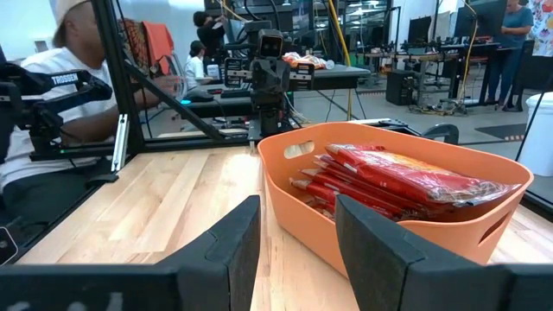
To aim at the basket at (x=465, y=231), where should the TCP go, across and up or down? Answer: right: 0.129 m and down: 0.067 m
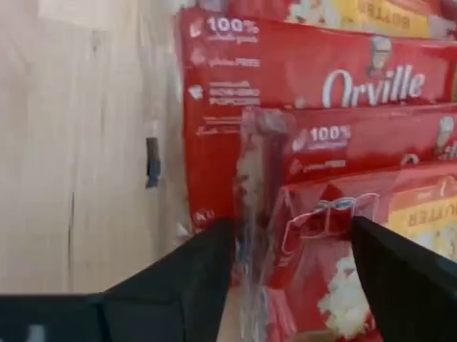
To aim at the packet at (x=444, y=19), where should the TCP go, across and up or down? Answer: right: 0.088 m and up: 0.076 m
